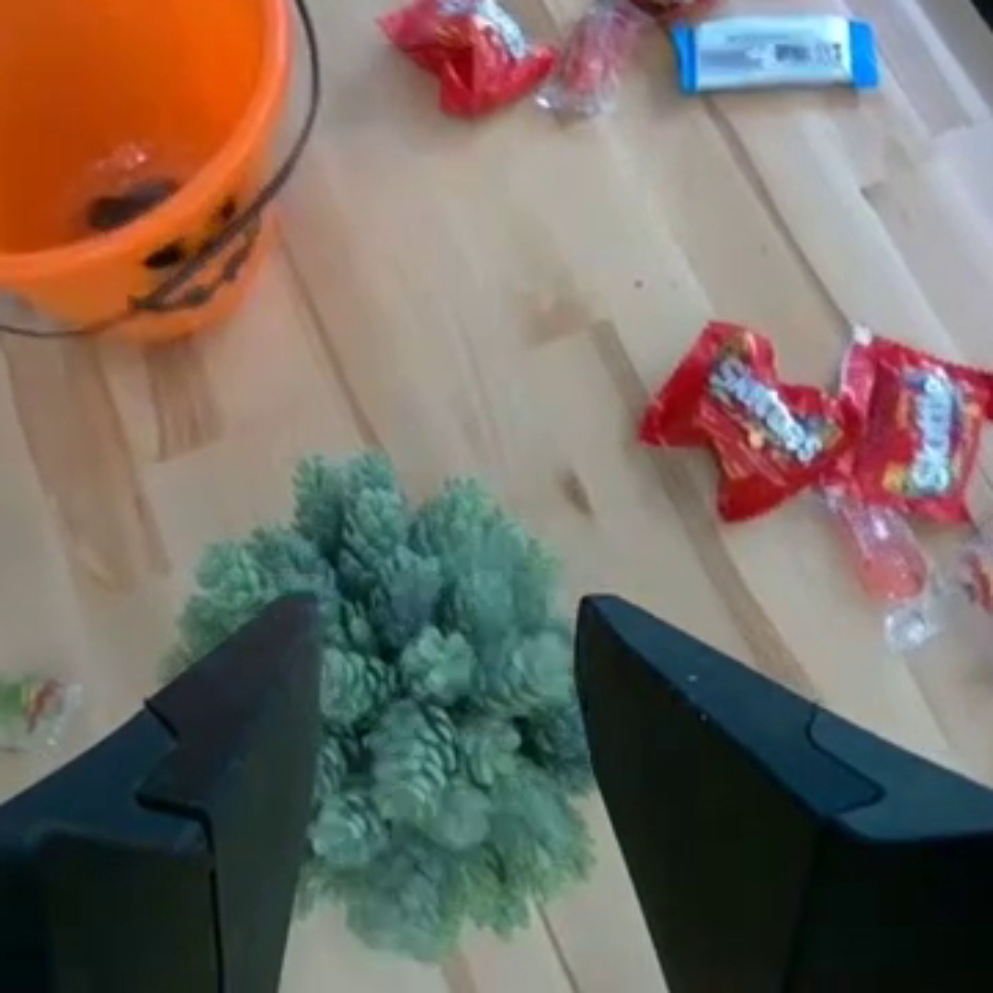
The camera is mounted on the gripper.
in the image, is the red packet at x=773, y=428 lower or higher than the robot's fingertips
Higher

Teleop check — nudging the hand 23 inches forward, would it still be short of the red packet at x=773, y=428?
No

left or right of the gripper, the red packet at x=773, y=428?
right

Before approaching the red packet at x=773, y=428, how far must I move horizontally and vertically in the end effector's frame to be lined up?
5.6 inches right and 1.8 inches down

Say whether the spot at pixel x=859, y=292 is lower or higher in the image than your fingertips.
Higher

